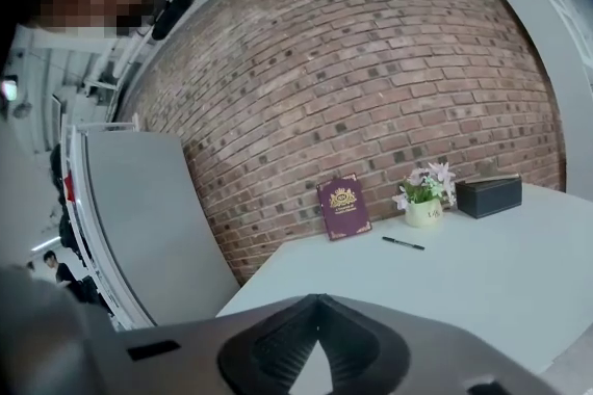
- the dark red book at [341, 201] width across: 15.0 centimeters
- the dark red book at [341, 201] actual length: 21.9 centimeters
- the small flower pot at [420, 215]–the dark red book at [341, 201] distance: 27.0 centimeters
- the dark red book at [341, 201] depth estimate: 56.4 centimeters
